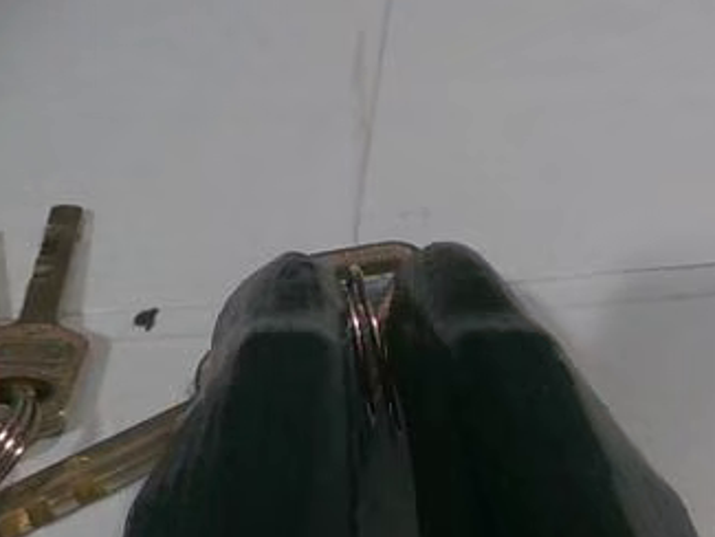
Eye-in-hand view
Am I right that the point at <322, 302> is closer to the camera than the point at <608, 190>, or not? Reply YES or NO. YES
Please give distance of the point at <245, 280> from the point at <322, 302>. 2.8 cm
how about the point at <566, 67>, is it farther than 6.4 cm from the camera
Reply YES or NO. YES
what is distance between the point at <353, 265> and the point at <608, 190> 3.9 cm
the camera and the point at <353, 265> less than 6 cm apart? Reply YES or NO. NO
how far between the point at <566, 67> and the point at <106, 91> 8.0 cm
depth check: the point at <106, 91> beyond the point at <245, 280>? Reply YES or NO. YES
